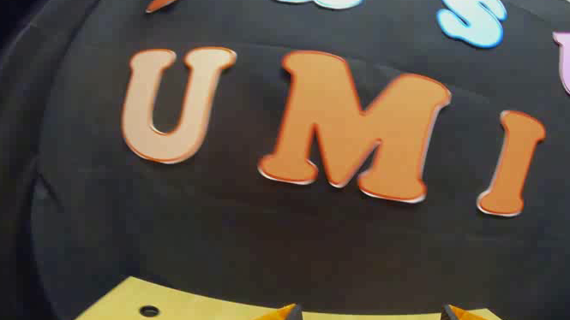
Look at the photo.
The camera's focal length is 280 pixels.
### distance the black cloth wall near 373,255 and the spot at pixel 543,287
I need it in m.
0.589 meters

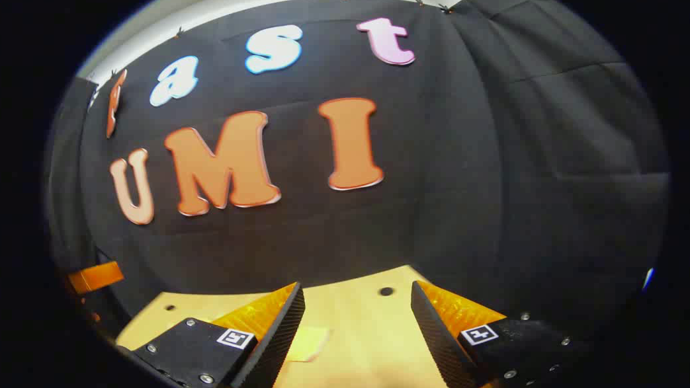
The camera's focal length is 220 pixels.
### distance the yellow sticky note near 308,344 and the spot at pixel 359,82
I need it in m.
0.812 meters

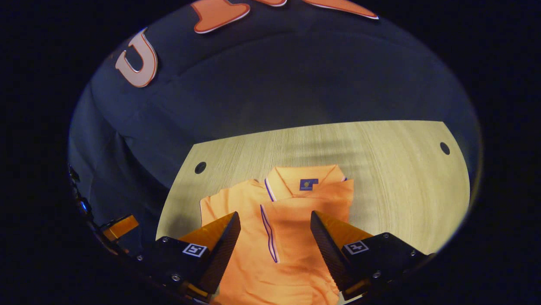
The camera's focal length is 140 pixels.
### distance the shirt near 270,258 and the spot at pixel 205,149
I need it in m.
0.465 meters

